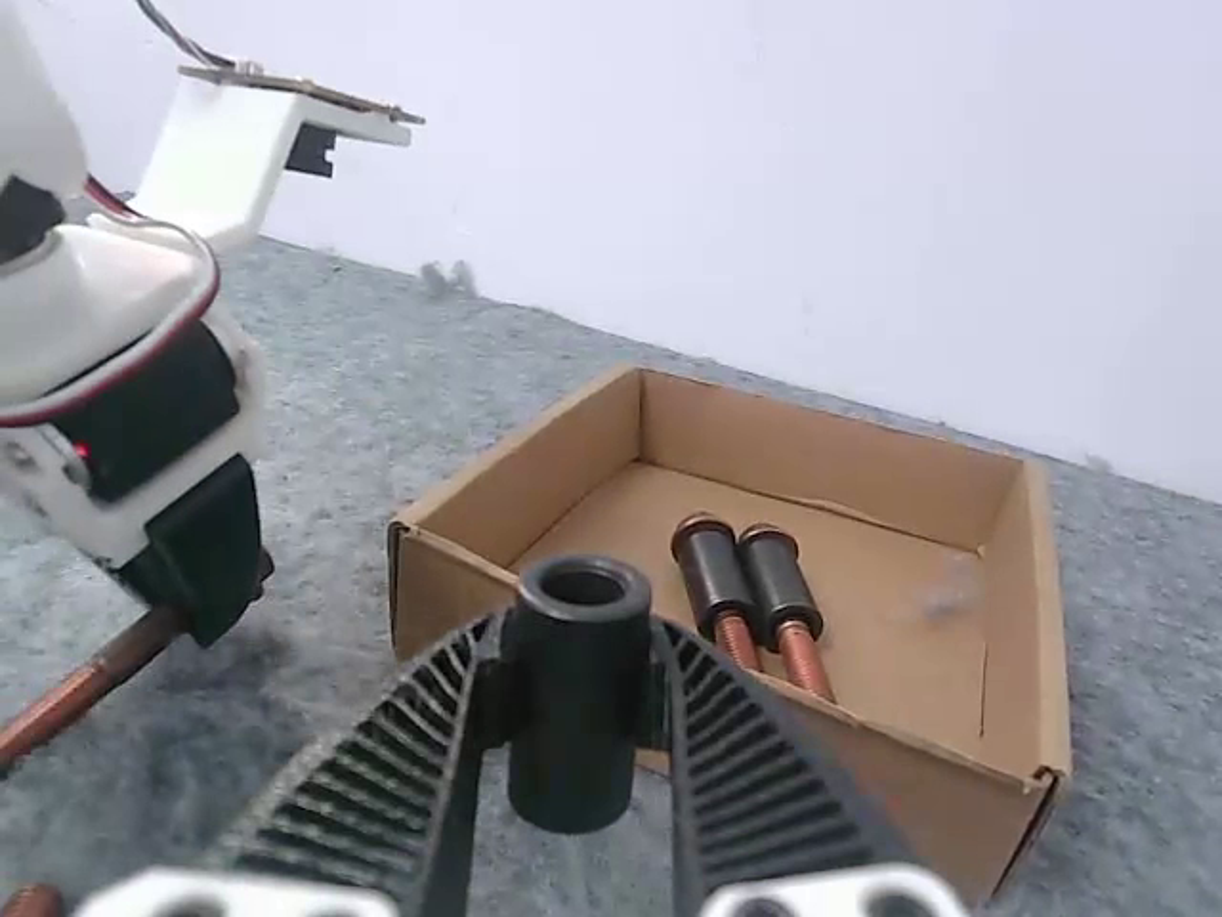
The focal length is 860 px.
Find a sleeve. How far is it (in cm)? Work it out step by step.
Position in the image: (577, 688)
Opposite edges: (582, 554), (582, 831)
Span in the image = 831 - 554 = 277 px
Actual span: about 3.9 cm
Distance = focal length * actual span / span in the image = 860 * 3.9 / 277 = 12.1 cm
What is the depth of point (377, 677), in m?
0.223
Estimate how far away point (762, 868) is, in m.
0.080
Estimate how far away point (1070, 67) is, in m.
0.355
